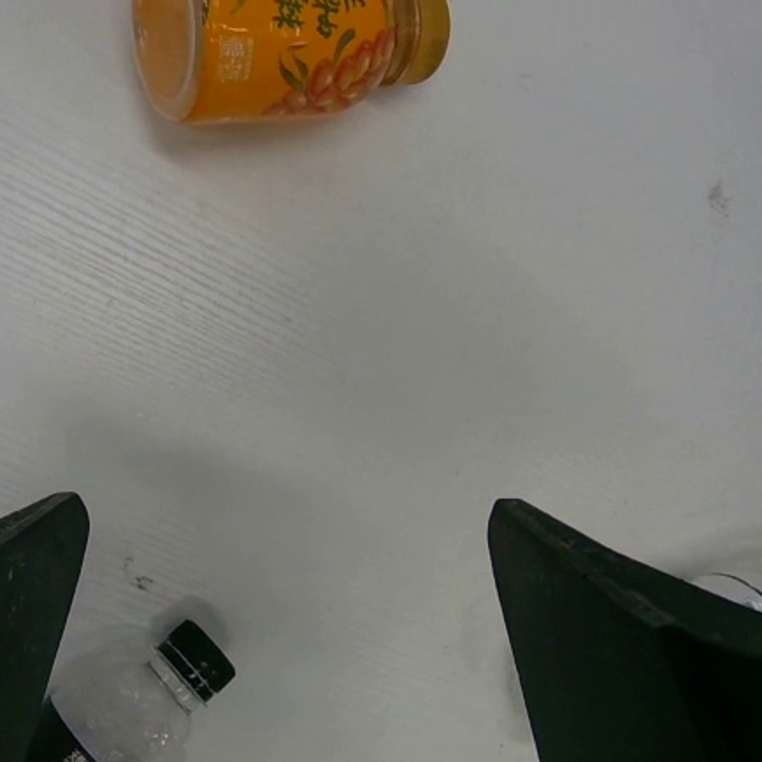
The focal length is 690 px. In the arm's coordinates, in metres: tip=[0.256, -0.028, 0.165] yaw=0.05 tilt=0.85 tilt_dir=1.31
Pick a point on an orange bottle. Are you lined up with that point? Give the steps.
Orange bottle: at (285, 50)
Going straight down, the gripper lands at: (182, 444)
Error right in the image: about 0.026 m
Error up in the image: about 0.138 m
Image right, in the arm's axes = (cos(yaw), sin(yaw)) = (cos(0.05), sin(0.05)) = (0.999, 0.050)
Image up, in the arm's axes = (-sin(yaw), cos(yaw)) = (-0.050, 0.999)
Move = error right * image right + error up * image up = 0.026 * (0.999, 0.050) + 0.138 * (-0.050, 0.999) = (0.019, 0.139) m
Target = tip + move = (0.256, -0.028) + (0.019, 0.139) = (0.275, 0.111) m
Distance to move = sqrt(0.019^2 + 0.139^2) = 0.140 m
Lined up (within 0.02 m)? 0.140 >= 0.02, so no
